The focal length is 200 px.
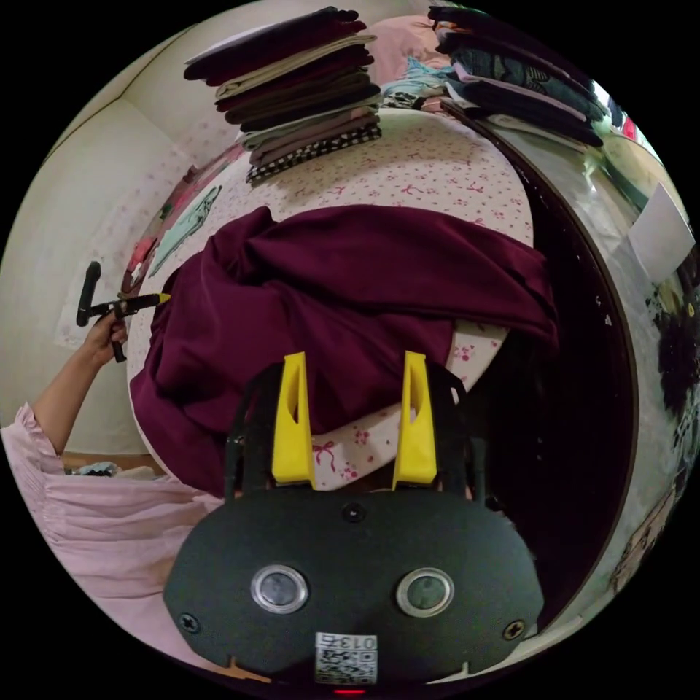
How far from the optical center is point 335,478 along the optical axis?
0.586ft

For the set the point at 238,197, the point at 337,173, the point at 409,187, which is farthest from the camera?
the point at 238,197

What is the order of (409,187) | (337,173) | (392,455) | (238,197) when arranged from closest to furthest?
(392,455), (409,187), (337,173), (238,197)

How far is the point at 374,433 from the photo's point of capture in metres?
0.18

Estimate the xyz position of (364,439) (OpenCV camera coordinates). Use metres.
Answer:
(0.013, 0.078, 0.180)

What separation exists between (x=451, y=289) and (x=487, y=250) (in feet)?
0.20

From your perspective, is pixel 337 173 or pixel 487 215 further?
pixel 337 173

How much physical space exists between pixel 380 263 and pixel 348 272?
0.03 m

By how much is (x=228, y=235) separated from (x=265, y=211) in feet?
0.23

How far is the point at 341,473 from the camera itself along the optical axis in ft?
0.58

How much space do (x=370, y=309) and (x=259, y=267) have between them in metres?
0.15

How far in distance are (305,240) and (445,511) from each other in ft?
0.86

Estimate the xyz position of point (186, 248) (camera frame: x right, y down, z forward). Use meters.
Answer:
(-0.496, -0.319, 0.445)

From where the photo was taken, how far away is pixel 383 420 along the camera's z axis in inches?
7.02

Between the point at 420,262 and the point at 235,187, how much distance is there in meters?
0.68

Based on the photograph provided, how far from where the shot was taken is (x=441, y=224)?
0.17 meters

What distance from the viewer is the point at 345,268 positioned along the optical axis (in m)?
0.20

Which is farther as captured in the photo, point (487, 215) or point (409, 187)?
point (409, 187)

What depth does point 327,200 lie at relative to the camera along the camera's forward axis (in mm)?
279

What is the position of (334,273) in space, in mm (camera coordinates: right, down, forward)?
(-17, -85, 202)

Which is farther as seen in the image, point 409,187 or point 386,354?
point 409,187

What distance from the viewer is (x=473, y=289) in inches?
6.51

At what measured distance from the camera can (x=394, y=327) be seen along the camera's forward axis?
183 mm
